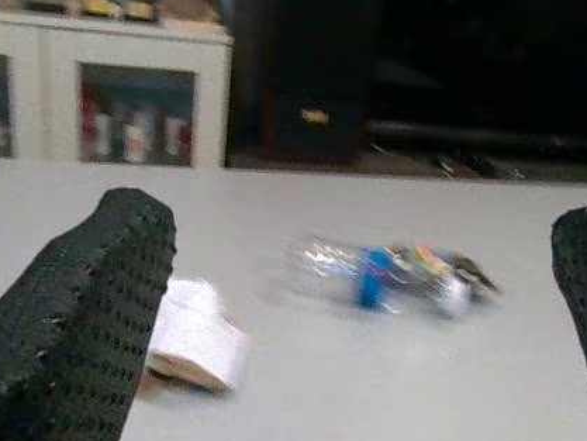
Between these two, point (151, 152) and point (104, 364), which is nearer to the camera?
point (104, 364)

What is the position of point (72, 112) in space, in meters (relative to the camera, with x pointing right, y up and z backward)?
(-0.441, 0.217, -1.144)

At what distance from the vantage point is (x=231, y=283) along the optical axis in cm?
51.2

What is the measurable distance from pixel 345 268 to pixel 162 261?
394mm

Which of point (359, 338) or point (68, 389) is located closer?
point (68, 389)

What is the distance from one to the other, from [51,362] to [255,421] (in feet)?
1.025

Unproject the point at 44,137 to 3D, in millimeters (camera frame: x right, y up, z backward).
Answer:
(-498, 167, -1154)

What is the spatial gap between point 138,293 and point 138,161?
1208 mm

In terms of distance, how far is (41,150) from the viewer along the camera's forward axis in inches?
45.77

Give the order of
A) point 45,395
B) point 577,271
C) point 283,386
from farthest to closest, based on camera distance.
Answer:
1. point 283,386
2. point 577,271
3. point 45,395

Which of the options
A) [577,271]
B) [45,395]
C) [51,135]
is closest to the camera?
[45,395]

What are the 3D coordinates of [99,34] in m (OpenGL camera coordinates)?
(-0.378, 0.361, -1.097)

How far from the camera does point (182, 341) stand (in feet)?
1.276

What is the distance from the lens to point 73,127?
115.6cm

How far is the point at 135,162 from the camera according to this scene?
1.246m

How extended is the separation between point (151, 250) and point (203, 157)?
1153mm

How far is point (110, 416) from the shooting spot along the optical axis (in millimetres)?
80

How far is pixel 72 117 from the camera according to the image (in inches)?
45.22

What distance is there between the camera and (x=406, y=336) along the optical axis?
18.00 inches

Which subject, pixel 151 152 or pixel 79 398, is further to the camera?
pixel 151 152

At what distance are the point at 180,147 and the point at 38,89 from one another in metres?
0.299

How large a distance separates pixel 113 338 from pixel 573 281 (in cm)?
7.3

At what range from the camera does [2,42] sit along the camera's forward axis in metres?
1.075
